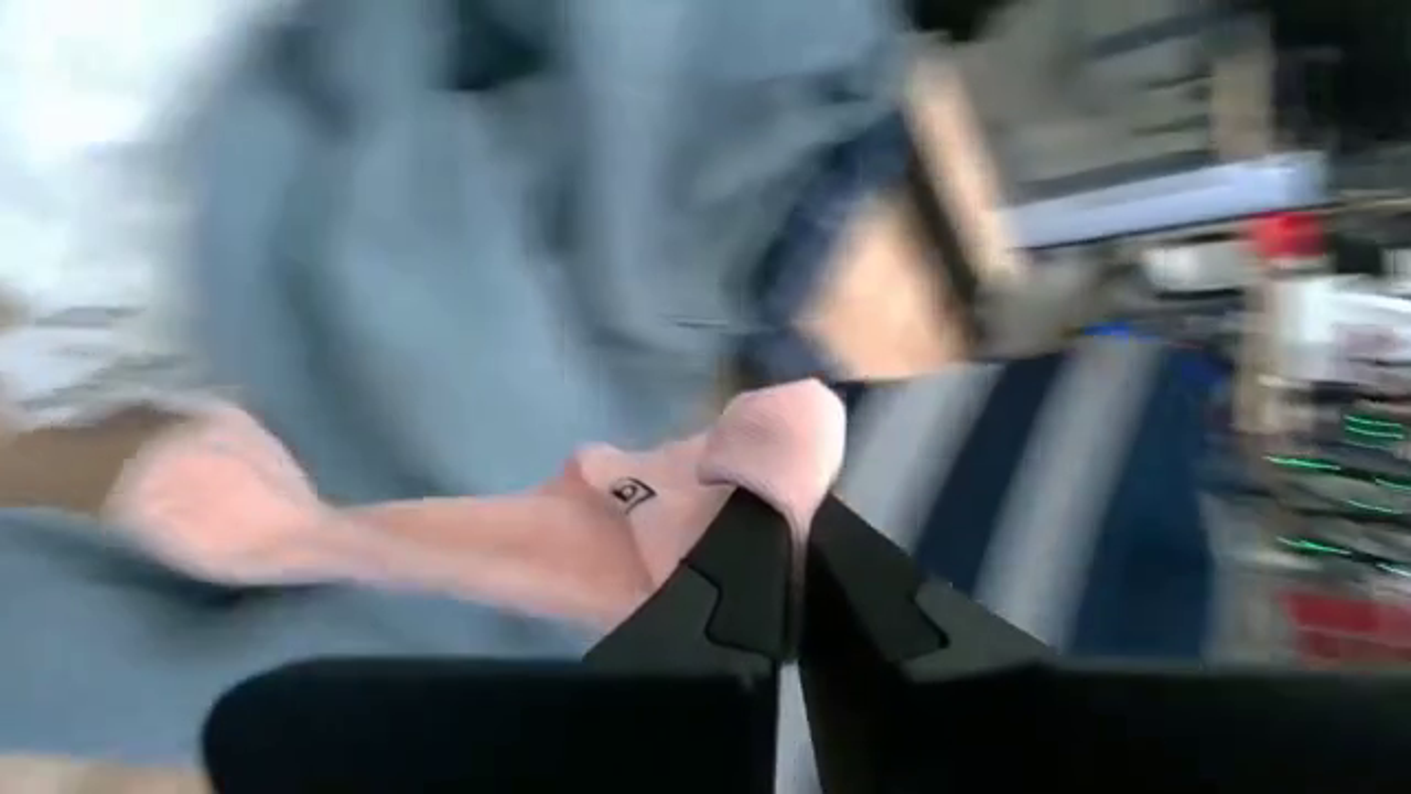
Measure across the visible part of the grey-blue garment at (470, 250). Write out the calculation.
True span ≈ 29.2 cm
Endpoints: (197, 250), (763, 250)
Span in pixels = 763 − 197 = 566 px
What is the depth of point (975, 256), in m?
0.777
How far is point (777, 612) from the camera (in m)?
0.064
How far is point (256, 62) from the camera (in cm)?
28.0
